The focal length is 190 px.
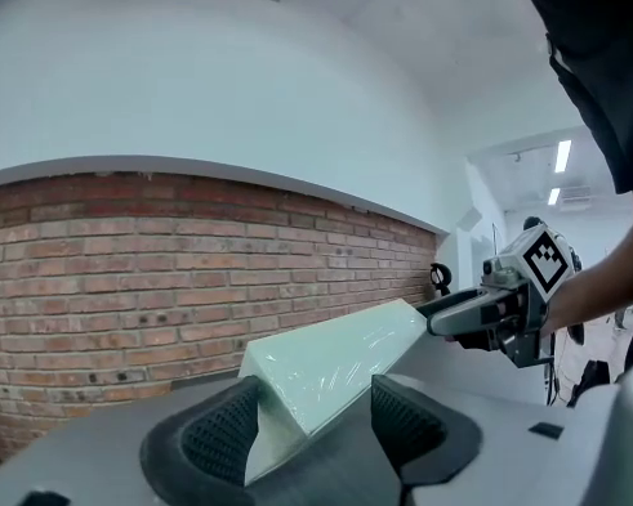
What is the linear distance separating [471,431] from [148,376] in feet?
2.568

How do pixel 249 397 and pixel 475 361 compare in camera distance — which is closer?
pixel 249 397

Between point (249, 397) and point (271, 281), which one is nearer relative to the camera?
point (249, 397)

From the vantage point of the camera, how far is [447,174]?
150.0cm

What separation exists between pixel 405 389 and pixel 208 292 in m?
0.666

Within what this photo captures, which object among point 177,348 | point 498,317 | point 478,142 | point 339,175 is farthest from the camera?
point 478,142

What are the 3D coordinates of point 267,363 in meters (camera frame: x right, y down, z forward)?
(-0.025, 0.056, 0.087)

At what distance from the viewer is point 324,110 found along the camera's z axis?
79.6cm

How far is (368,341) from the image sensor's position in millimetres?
116

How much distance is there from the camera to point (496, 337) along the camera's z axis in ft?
0.622

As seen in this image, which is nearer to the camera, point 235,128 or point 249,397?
point 249,397

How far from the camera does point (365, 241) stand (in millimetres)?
1044

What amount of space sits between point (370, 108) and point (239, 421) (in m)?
1.369

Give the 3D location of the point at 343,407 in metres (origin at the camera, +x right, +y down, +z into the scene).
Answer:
(0.013, 0.074, 0.075)

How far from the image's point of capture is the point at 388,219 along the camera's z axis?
1192 millimetres

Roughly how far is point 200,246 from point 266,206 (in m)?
0.289

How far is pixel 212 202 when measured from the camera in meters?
0.637

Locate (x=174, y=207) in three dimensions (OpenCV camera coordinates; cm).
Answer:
(-46.6, -16.1, 56.4)

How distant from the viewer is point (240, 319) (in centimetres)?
63.6

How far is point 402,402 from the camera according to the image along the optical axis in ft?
0.191

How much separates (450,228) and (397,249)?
0.686 m

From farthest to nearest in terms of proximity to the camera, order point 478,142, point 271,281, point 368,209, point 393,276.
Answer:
point 478,142
point 393,276
point 368,209
point 271,281

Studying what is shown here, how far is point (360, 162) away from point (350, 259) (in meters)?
0.469
